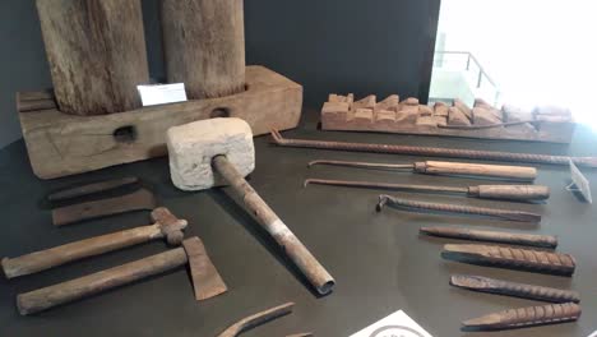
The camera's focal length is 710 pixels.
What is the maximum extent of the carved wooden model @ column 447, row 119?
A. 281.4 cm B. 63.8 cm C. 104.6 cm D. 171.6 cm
B.

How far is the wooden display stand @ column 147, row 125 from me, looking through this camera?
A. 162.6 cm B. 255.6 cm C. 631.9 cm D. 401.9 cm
A.

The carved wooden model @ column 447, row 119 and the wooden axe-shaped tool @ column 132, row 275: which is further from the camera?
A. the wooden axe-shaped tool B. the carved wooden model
B.

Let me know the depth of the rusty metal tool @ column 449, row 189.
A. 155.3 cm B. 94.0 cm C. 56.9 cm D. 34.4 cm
A.

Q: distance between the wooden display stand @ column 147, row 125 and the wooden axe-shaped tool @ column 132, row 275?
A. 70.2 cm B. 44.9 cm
B.

